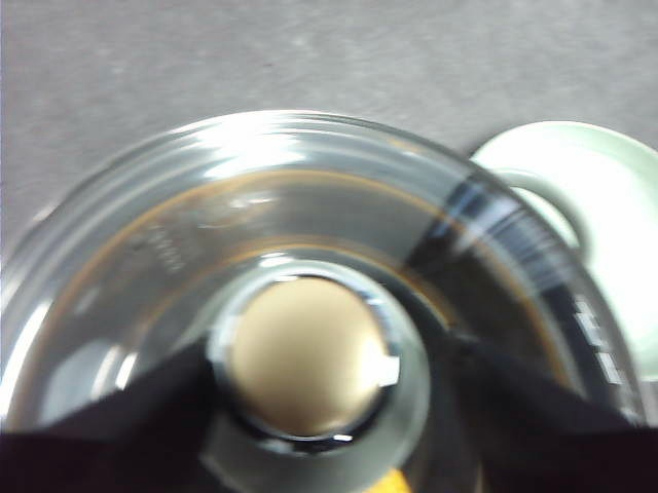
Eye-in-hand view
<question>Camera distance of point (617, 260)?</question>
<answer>Estimated at 0.341 metres.</answer>
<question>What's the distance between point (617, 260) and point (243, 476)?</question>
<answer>Around 0.324 metres, point to point.</answer>
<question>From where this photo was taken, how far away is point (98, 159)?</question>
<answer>0.348 metres or so.</answer>
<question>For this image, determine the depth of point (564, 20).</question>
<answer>Maybe 0.452 metres.</answer>
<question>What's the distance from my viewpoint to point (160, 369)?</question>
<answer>I'd say 0.104 metres.</answer>
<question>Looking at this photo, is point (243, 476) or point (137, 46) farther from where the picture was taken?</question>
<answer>That would be point (137, 46).</answer>
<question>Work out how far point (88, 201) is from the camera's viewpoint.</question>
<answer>Approximately 0.186 metres.</answer>
